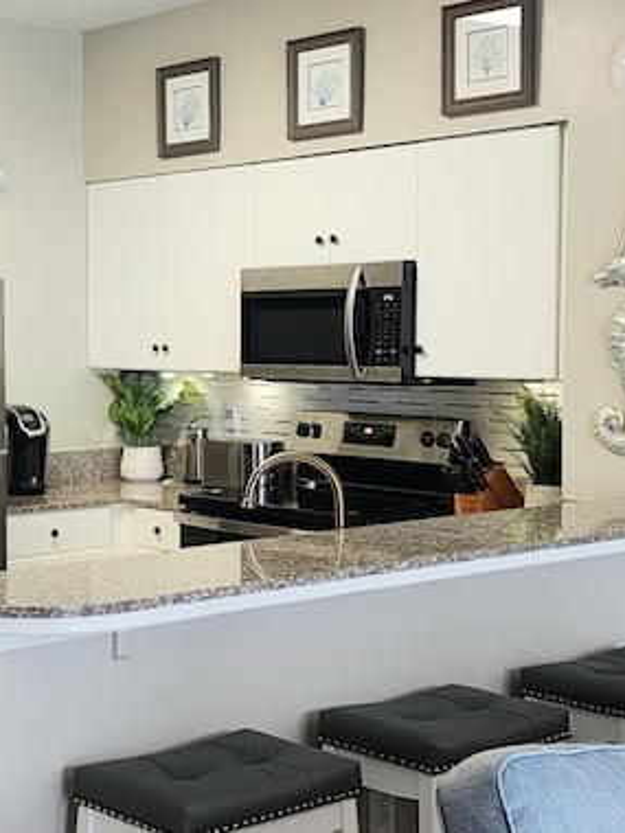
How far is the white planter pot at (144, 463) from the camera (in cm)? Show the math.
Edges: (119, 466), (164, 466)
Real size ~ 18.5 cm
Size in the image = 164 - 119 = 45 px
Focal length ~ 1500 px
Distance from the camera = focal length * real size / size in the image = 1500 * 18.5 / 45 = 616.7 cm
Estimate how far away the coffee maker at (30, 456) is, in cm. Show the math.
Edges: (26, 405), (29, 496)
Real size ~ 35.0 cm
Size in the image = sqrt((29 - 26)**2 + (496 - 405)**2) = 91 px
Distance from the camera = focal length * real size / size in the image = 1500 * 35.0 / 91 = 576.9 cm
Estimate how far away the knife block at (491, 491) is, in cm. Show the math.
Edges: (453, 503), (523, 494)
Real size ~ 21.9 cm
Size in the image = sqrt((523 - 453)**2 + (503 - 494)**2) = 71 px
Distance from the camera = focal length * real size / size in the image = 1500 * 21.9 / 71 = 462.7 cm
